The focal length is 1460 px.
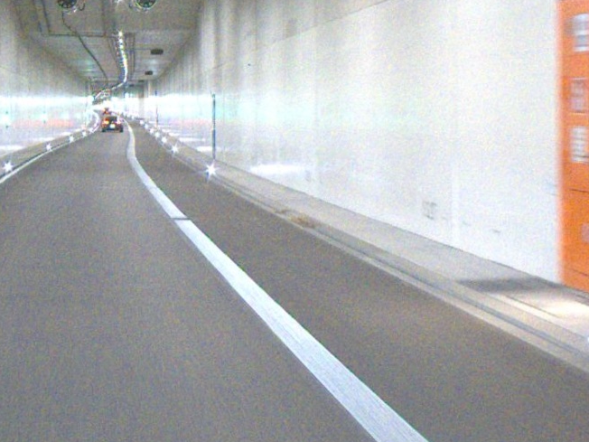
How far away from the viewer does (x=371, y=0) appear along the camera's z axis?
2193 cm

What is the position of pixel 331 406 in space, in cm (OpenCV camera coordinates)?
(19, 96, 816)

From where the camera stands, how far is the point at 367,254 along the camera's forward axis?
17.5 meters

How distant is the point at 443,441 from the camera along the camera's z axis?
734cm

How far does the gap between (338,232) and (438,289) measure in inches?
240

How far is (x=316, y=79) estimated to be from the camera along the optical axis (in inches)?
1068

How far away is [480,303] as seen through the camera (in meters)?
12.7

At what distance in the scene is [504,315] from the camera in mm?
12069

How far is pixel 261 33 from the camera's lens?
35.8 meters

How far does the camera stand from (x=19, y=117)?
59433 millimetres

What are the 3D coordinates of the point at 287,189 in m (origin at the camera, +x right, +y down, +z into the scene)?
(-0.15, -0.62, 30.36)

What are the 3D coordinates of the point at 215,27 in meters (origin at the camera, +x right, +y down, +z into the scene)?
(-2.74, -6.43, 50.96)

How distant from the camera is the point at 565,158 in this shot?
13582 millimetres

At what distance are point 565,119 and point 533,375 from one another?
15.7ft
